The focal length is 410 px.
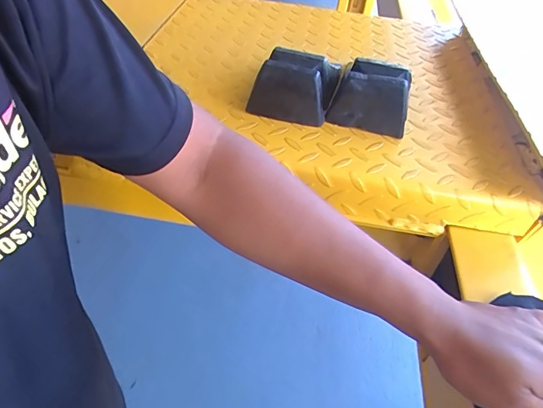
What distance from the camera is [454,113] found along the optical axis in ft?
1.781

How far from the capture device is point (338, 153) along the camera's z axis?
45.6 centimetres

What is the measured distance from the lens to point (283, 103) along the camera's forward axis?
48.0 cm

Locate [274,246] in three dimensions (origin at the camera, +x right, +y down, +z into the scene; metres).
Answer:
(0.002, 0.036, 0.348)

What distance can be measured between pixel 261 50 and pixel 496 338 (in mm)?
503

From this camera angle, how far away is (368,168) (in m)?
0.441

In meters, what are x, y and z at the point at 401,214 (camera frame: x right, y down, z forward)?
(0.145, 0.012, 0.454)

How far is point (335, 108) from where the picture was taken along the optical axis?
0.485 meters

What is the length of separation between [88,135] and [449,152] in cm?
38.7

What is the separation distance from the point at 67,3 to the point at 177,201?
0.168 m

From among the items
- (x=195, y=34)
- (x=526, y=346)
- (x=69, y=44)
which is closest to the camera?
(x=69, y=44)

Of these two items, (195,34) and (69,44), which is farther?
(195,34)

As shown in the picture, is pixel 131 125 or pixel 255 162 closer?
pixel 131 125

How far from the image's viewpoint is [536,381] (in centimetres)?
28.7

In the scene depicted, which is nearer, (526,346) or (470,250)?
(526,346)

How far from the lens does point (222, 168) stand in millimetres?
332

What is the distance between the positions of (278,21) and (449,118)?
356mm

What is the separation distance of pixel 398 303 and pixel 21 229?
0.868 ft

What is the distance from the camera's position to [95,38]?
0.253 meters

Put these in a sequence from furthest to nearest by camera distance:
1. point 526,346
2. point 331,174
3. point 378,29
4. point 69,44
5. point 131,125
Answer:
point 378,29, point 331,174, point 526,346, point 131,125, point 69,44

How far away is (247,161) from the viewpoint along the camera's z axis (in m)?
0.334

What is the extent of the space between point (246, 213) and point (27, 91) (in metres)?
0.174

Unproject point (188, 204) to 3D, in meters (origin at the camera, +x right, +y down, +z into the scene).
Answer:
(-0.071, 0.001, 0.348)
